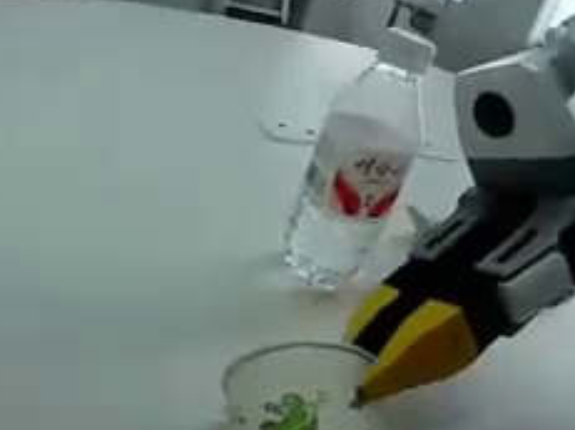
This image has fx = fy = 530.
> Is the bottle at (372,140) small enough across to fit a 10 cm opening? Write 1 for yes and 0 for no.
1
